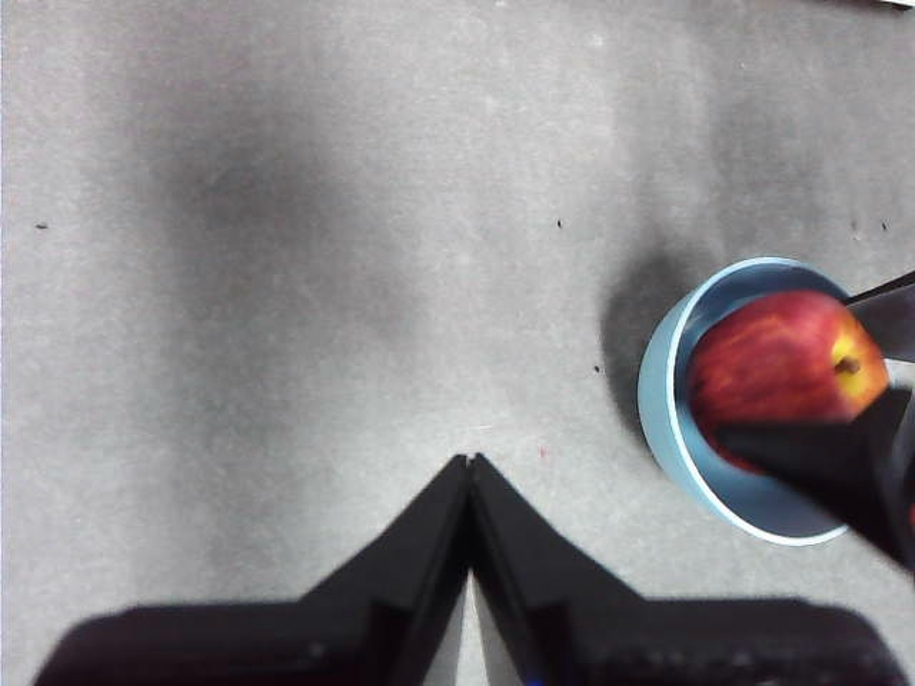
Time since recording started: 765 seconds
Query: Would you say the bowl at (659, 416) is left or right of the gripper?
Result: Right
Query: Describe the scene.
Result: A red and yellow fruit that looks like an apple sits in a blue bowl on the right side of a grey surface. Black gripper parts show along the bottom, and a dark, blurry object reaches in from the right.
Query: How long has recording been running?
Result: 765 seconds
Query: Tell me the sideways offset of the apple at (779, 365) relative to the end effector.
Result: Right by 4.6 inches
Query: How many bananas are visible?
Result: Zero
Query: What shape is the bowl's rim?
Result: The bowl's rim is round.
